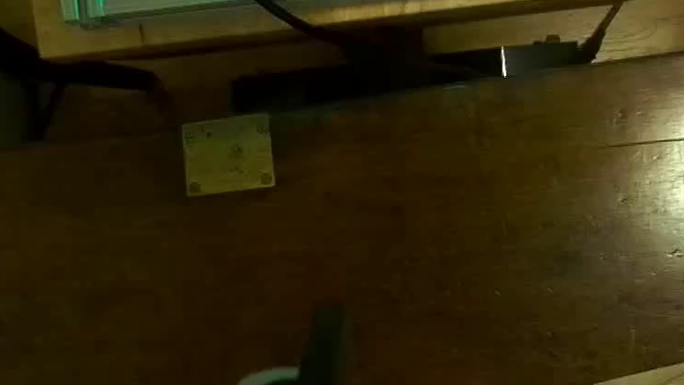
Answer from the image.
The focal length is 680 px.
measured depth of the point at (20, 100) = 115.7 cm
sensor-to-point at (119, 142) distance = 62.0 cm
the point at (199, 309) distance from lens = 59.4 cm
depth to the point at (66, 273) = 61.8 cm
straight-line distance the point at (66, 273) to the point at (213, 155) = 16.7 cm
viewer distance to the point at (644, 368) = 52.6 cm
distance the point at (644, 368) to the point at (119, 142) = 48.7 cm
